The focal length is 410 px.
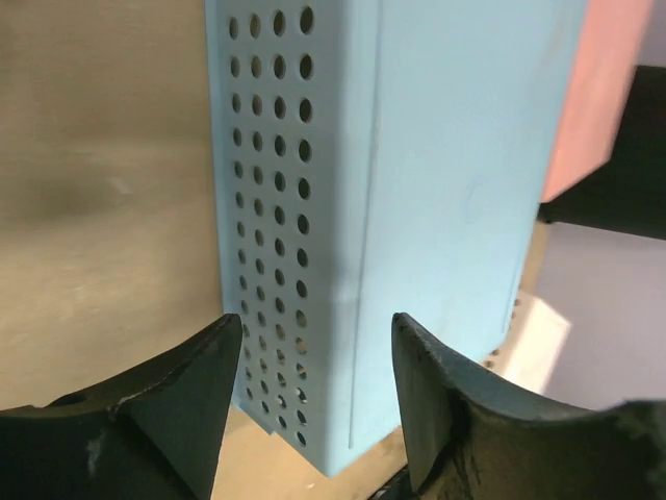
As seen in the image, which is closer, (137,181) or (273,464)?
(137,181)

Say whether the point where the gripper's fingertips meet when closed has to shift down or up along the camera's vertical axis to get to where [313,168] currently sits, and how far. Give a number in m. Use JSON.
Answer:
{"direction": "up", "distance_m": 0.056}

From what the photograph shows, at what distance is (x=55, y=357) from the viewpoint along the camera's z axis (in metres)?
0.171

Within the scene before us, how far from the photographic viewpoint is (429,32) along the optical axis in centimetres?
14.9

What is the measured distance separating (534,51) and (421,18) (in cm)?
10.3

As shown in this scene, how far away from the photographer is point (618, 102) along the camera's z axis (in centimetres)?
39.2

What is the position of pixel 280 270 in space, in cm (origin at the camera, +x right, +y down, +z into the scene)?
(-2.6, 0.7, 18.1)

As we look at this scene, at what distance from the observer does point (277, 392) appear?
0.682 feet

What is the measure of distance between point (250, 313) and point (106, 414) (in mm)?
146

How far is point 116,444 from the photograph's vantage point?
6.3 cm

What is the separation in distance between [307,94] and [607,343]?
0.749 metres

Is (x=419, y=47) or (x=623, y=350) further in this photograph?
(x=623, y=350)

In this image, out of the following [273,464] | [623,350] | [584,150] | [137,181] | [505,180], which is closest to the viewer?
[137,181]

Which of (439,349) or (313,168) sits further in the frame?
(313,168)

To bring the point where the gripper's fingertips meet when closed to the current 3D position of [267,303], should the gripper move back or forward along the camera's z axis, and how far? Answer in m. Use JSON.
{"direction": "forward", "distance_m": 0.045}

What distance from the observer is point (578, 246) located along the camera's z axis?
27.34 inches

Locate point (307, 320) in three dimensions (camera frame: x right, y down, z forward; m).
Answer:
(-0.013, 0.029, 0.176)

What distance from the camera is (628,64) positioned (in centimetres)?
37.3

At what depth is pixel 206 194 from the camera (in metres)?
0.199

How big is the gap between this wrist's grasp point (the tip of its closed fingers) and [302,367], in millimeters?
52

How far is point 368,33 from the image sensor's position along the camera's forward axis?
129mm

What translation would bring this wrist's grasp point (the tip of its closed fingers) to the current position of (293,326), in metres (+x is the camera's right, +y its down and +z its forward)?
(-0.012, 0.008, 0.036)

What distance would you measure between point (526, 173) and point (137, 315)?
235mm

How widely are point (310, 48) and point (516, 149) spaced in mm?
148

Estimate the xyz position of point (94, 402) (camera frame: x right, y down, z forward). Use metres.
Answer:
(-0.042, 0.026, 0.069)

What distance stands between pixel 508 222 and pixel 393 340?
0.151m

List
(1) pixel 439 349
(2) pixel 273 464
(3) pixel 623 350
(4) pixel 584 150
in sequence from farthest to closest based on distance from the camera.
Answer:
(3) pixel 623 350
(4) pixel 584 150
(2) pixel 273 464
(1) pixel 439 349
